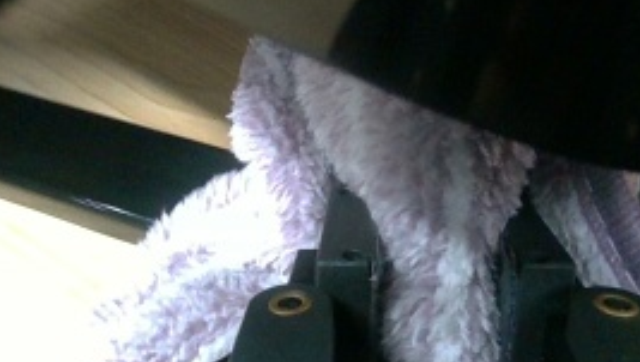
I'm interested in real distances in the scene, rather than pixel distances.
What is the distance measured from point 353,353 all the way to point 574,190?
2.01 inches

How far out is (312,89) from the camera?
0.322 feet

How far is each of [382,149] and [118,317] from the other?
0.058 meters

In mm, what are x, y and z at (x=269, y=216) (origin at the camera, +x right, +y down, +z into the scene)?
(-10, 7, 109)

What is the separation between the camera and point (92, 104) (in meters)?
0.173

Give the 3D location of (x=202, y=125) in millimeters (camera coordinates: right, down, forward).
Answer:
(-36, -17, 165)

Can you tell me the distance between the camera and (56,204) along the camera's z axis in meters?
0.142

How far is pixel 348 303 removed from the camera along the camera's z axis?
7.6 cm

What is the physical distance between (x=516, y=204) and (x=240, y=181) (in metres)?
0.058

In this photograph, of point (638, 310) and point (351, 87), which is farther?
point (351, 87)

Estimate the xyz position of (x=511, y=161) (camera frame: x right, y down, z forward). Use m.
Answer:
(0.033, -0.003, 0.086)

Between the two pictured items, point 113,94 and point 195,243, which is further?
point 113,94

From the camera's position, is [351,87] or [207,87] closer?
[351,87]

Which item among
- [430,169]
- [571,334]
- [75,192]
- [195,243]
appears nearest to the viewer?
[571,334]

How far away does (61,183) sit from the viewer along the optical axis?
14.1 centimetres

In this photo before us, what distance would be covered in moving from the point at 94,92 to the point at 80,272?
0.066 metres

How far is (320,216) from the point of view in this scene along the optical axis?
10.3 cm

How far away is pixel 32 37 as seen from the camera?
19.4 cm

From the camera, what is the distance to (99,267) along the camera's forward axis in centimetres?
13.7

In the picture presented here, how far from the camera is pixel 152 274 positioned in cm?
10.5

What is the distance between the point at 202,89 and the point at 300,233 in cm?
8.7

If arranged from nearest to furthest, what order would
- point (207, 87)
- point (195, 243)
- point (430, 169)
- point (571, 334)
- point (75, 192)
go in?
1. point (571, 334)
2. point (430, 169)
3. point (195, 243)
4. point (75, 192)
5. point (207, 87)

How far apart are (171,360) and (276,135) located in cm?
4.9
